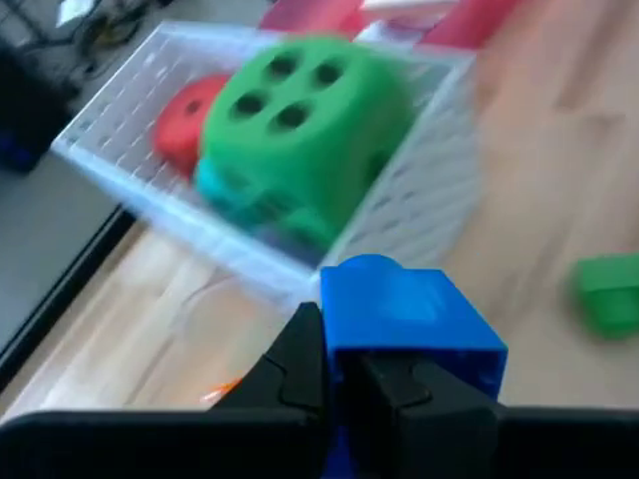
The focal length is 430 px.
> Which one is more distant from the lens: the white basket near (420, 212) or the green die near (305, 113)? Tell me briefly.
It would be the white basket.
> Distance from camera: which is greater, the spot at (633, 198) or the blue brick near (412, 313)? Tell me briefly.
It's the spot at (633, 198).
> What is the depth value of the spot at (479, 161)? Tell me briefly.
13.4 inches, roughly.
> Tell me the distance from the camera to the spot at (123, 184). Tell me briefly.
Around 11.1 inches.
